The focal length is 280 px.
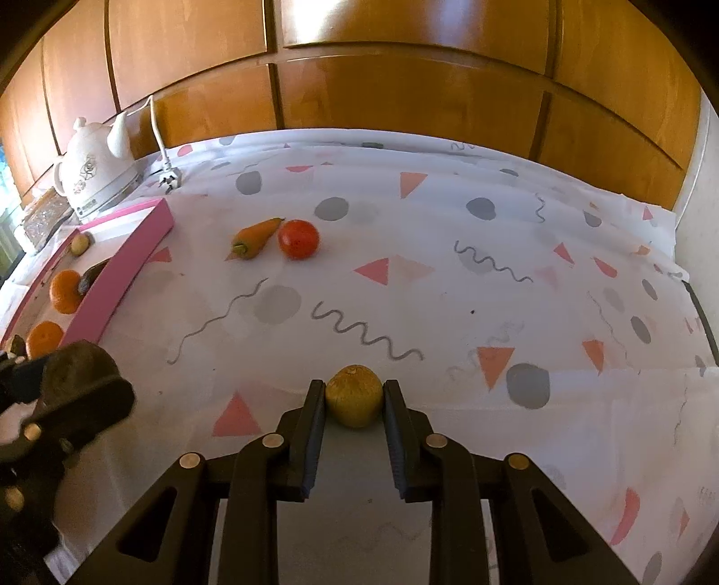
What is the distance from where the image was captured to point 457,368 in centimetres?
13.6

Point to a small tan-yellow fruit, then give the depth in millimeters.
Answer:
(354, 396), 108 millimeters

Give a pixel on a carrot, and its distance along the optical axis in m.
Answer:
(255, 237), 0.189 m

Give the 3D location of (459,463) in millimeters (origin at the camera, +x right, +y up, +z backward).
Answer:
(31, -43, -67)

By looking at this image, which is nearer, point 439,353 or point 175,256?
point 439,353

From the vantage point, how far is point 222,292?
0.559 ft

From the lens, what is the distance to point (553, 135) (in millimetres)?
259

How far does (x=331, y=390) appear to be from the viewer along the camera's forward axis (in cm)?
11.2

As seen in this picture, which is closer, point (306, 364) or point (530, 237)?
point (306, 364)

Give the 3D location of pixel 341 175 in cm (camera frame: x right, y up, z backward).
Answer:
(-1.1, 13.0, -23.7)

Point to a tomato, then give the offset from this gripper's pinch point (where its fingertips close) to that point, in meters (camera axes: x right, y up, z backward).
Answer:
[298, 239], offset (-0.038, 0.087, -0.052)

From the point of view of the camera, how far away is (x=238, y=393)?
12.6 cm

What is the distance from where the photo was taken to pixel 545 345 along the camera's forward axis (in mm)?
142

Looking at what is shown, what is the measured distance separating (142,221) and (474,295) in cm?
27.0

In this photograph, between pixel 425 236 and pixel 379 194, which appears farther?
pixel 379 194

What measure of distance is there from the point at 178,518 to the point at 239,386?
89 mm

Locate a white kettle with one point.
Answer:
[92, 173]

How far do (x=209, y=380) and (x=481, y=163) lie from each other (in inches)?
14.98

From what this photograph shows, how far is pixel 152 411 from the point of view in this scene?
0.114m

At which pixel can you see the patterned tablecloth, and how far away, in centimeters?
[450, 293], 17.1 centimeters

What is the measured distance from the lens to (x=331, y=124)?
334 millimetres

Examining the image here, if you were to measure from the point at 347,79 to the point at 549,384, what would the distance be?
0.409 metres
